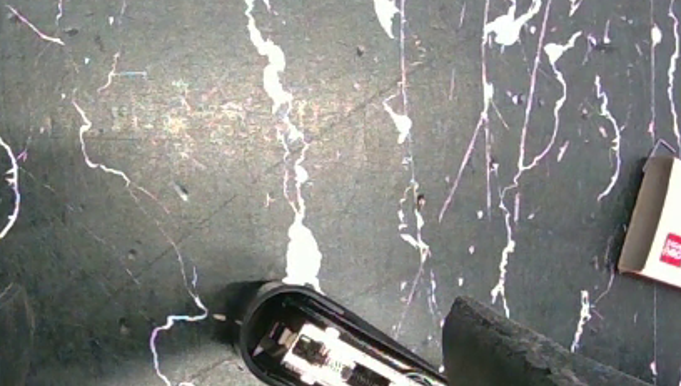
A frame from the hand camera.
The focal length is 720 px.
Between point (466, 351) and point (524, 32), the one lying at greater depth is point (524, 32).
The photo places point (451, 92) at a depth of 230 mm.
In this image, the depth of point (559, 328) is roughly 246 mm.
